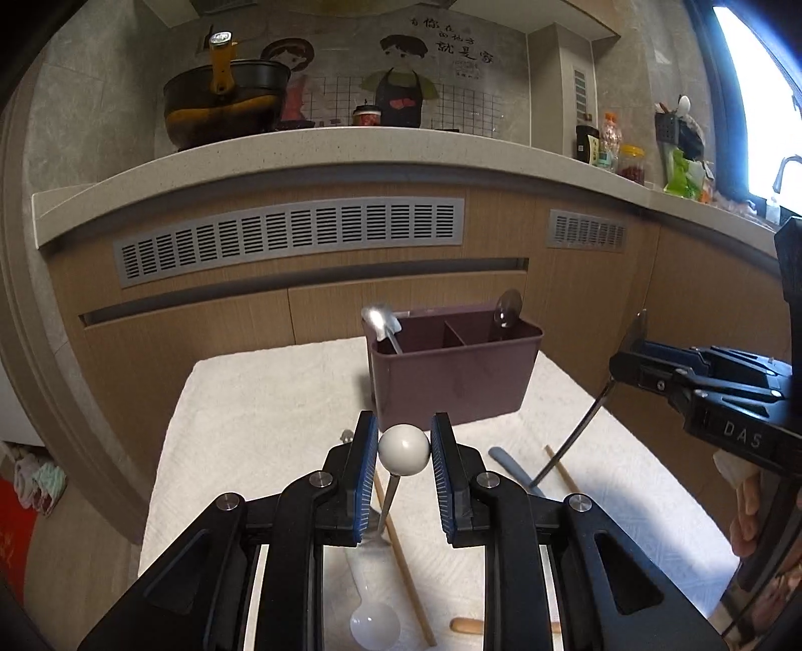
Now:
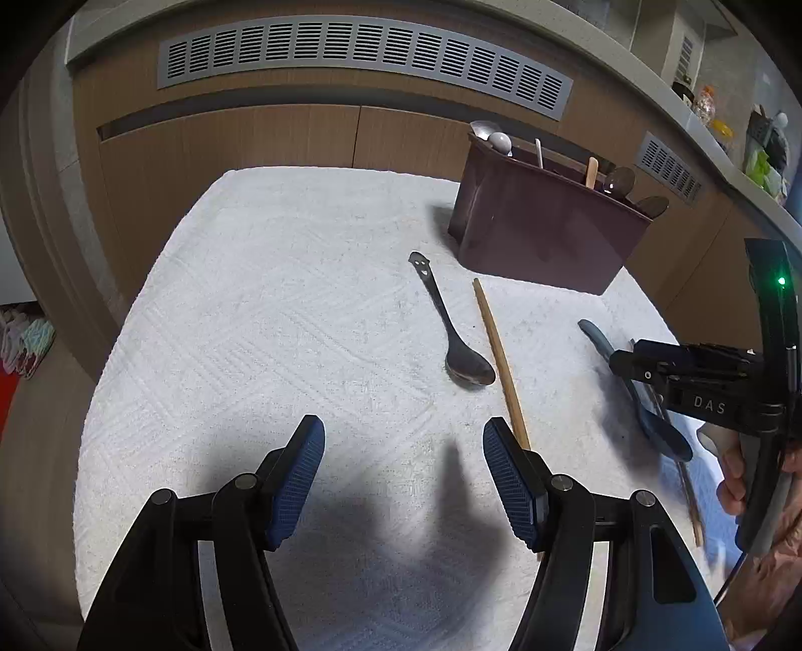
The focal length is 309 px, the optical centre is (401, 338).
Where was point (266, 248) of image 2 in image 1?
[236, 446]
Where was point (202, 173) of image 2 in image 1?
[176, 361]
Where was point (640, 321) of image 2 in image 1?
[564, 418]
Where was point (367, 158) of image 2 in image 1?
[305, 332]
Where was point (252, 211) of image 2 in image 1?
[221, 409]
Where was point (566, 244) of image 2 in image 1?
[461, 392]
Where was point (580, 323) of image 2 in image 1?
[490, 452]
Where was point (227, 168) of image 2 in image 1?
[195, 358]
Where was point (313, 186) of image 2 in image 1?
[264, 375]
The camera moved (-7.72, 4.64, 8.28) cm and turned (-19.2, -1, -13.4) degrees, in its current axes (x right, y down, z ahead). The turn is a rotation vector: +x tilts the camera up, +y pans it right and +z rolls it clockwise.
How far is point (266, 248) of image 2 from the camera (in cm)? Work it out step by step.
Same point in image 1: (236, 446)
Lens distortion: too large to triangulate
Depth by eye ~ 22.6 cm
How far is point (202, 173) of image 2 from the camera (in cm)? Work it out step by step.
Same point in image 1: (176, 361)
Lens distortion: too large to triangulate
Depth by eye ~ 33.4 cm
